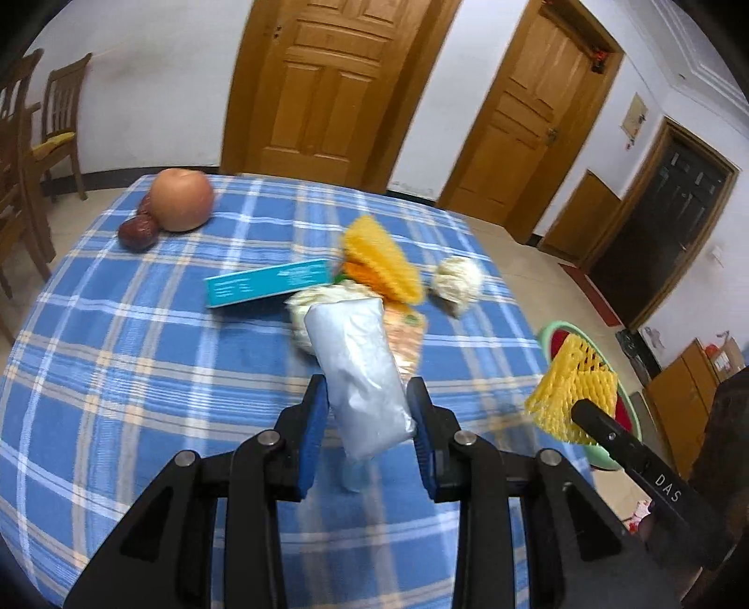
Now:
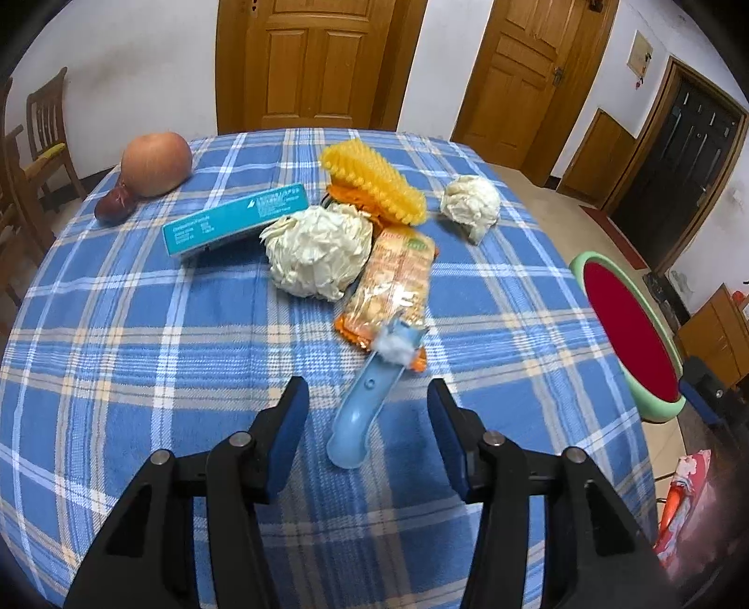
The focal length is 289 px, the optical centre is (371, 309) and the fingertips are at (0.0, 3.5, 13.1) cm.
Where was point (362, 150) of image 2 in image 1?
[377, 234]
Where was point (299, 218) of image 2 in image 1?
[323, 293]
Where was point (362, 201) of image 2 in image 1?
[371, 281]
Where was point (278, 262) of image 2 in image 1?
[304, 328]
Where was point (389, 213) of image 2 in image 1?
[392, 293]
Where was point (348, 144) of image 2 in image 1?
[364, 225]
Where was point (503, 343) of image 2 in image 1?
[472, 403]
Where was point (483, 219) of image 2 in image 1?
[467, 297]
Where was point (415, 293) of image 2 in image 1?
[410, 363]
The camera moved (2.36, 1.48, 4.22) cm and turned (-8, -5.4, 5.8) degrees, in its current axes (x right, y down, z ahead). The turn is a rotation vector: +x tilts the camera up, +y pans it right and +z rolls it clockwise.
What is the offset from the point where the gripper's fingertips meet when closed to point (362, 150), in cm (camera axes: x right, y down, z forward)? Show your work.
In image 1: (377, 234)
Lens distortion: too large to triangulate
Depth ≈ 18.6 cm
Right of the camera ≈ -0.7 cm
Down from the camera ≈ -11.5 cm
Offset = (right, down, depth) - fingertips = (-0.7, -11.5, 18.6) - (0.0, 3.5, 13.1) = (-0.7, -15.0, 5.5) cm
Between the fingers? no
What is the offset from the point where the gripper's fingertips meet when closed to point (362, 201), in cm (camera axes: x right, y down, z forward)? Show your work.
In image 1: (371, 281)
Lens distortion: too large to triangulate
Depth ≈ 17.3 cm
Right of the camera ≈ -0.6 cm
Down from the camera ≈ -6.8 cm
Offset = (right, down, depth) - fingertips = (-0.6, -6.8, 17.3) - (0.0, 3.5, 13.1) = (-0.6, -10.3, 4.2) cm
Between the fingers? no
